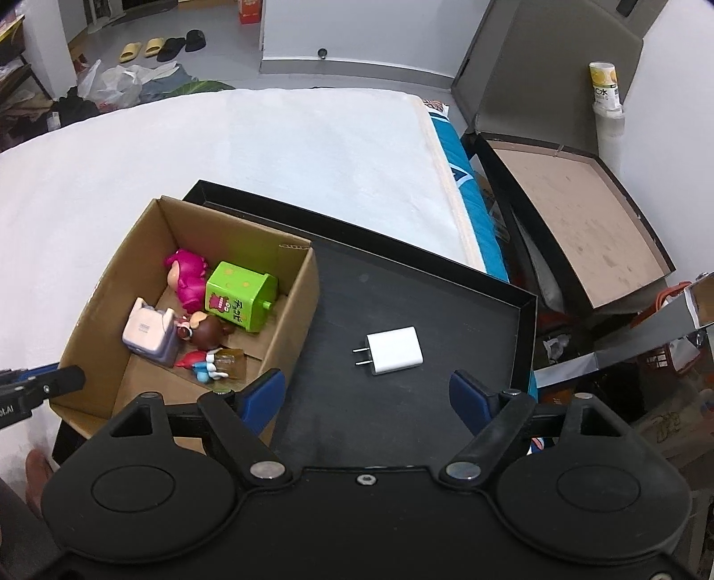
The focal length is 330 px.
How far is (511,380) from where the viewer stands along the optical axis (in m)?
0.336

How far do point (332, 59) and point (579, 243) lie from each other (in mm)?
1338

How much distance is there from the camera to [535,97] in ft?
1.814

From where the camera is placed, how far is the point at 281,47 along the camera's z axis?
1.139 metres

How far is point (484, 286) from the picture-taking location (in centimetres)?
36.1

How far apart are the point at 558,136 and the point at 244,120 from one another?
668mm

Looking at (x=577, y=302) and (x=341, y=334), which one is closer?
(x=341, y=334)

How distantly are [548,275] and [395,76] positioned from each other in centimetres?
139.0

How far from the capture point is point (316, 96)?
485mm

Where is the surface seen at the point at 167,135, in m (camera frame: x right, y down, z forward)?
(-0.304, -0.246, 0.399)

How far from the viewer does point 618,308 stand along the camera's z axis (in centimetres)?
43.2

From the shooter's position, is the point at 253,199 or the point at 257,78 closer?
the point at 253,199

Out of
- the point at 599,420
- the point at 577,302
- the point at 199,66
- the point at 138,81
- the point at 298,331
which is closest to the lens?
the point at 599,420

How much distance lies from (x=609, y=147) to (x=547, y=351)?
52.6 centimetres

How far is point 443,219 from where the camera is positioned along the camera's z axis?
41.0 centimetres

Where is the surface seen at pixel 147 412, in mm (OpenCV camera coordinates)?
(-60, 32, 74)

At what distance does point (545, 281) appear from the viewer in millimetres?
432

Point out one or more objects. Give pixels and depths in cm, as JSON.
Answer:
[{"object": "open shoebox", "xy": [575, 214], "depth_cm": 52.2}, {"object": "black tray", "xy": [401, 285], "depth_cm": 35.9}, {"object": "white bed cover", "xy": [290, 147], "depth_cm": 42.5}, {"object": "white plug charger", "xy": [395, 350], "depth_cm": 30.8}, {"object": "brown cardboard box", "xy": [103, 285], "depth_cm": 20.3}, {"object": "green cube toy", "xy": [238, 296], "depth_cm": 26.2}]
